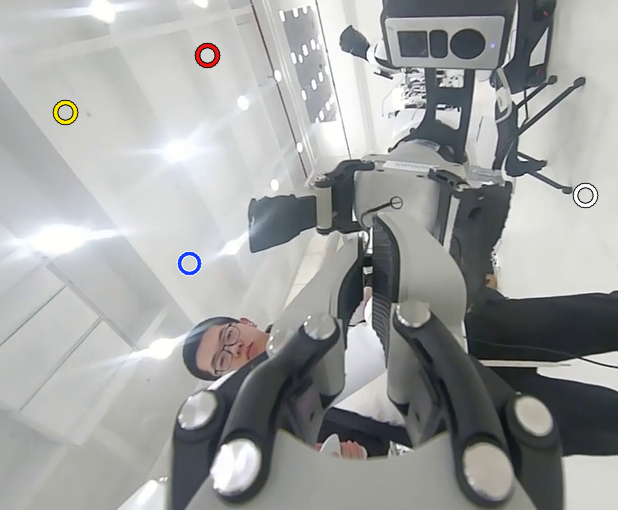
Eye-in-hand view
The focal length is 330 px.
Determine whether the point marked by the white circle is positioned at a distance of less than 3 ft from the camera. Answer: No.
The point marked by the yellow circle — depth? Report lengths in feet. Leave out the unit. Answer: 10.6
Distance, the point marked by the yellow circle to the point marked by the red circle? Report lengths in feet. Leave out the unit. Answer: 6.7
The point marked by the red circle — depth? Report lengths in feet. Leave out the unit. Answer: 14.8
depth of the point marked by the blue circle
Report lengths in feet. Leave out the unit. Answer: 14.0
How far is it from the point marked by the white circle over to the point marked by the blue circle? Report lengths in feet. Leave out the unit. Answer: 13.2
